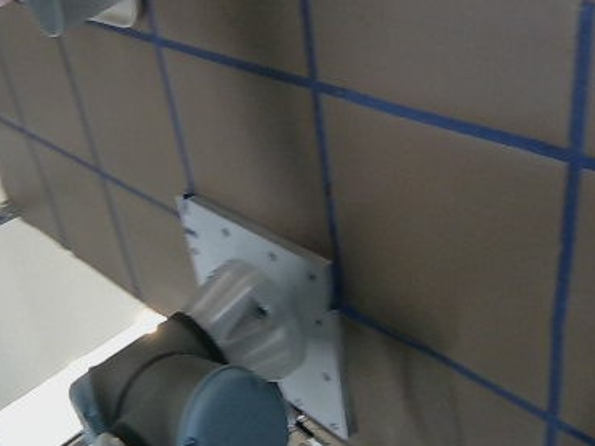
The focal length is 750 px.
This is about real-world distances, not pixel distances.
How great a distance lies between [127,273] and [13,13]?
0.418 metres

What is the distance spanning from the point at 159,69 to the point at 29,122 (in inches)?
18.58

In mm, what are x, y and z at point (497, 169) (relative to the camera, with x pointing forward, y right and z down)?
(519, 141, -38)

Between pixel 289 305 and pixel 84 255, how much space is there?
0.606 meters

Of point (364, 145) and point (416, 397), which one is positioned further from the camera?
point (416, 397)

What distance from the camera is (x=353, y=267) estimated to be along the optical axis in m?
0.713

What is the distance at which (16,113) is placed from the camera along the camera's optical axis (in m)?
1.216

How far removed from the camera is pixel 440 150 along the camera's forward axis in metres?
0.552

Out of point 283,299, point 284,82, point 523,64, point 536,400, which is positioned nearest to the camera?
point 523,64

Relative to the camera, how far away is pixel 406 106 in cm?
55.7

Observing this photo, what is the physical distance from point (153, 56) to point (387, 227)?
335 mm

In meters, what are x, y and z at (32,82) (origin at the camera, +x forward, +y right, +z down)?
(1.100, -0.386, -0.205)

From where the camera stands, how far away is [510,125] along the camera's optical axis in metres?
0.493

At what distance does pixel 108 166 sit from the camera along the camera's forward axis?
41.01 inches

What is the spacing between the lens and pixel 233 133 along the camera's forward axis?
757 millimetres

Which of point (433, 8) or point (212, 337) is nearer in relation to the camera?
point (433, 8)

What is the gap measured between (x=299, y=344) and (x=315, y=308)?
6.4cm

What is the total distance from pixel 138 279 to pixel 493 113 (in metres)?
0.790

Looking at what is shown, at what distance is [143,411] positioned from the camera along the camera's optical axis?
637 mm

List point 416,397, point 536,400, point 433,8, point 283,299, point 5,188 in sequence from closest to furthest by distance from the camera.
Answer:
point 433,8
point 536,400
point 416,397
point 283,299
point 5,188

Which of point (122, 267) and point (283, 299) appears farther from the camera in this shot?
point (122, 267)

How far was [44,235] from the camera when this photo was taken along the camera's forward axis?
1447mm

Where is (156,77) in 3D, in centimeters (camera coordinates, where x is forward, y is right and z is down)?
(81.9, -15.4, -15.9)
